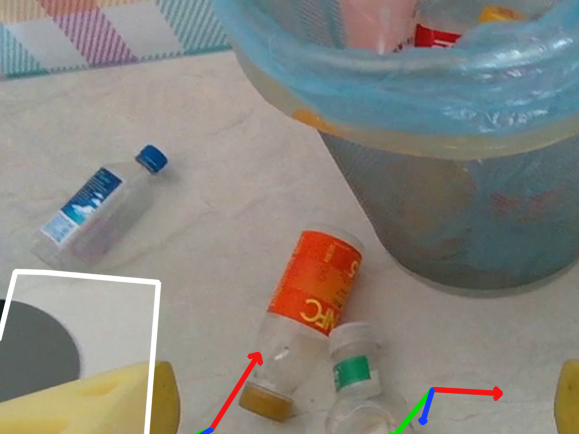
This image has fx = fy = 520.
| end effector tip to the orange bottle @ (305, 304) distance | 0.323 m. |
